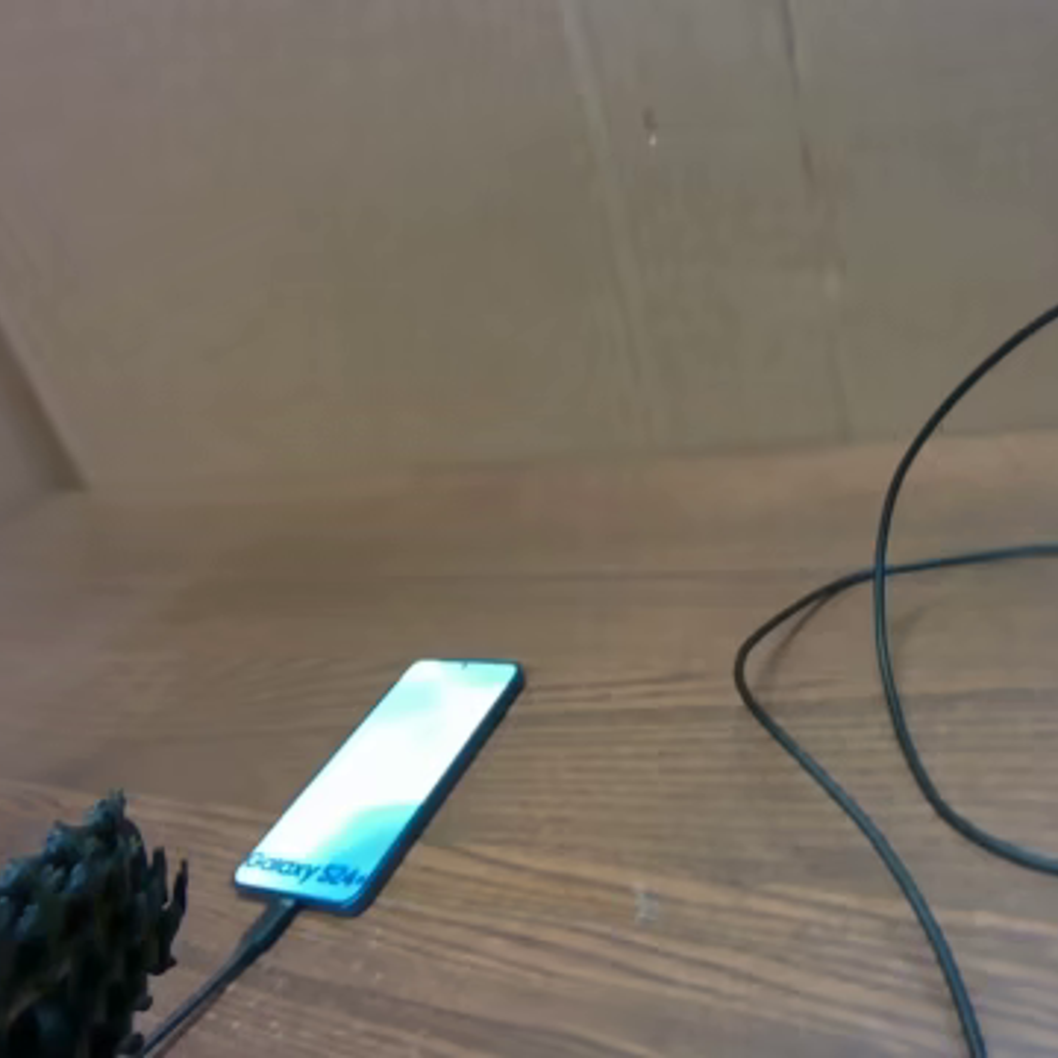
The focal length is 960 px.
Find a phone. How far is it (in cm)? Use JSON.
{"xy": [336, 847], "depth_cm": 42.4}
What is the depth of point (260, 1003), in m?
0.37
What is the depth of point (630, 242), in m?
0.66
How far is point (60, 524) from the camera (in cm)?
94.8
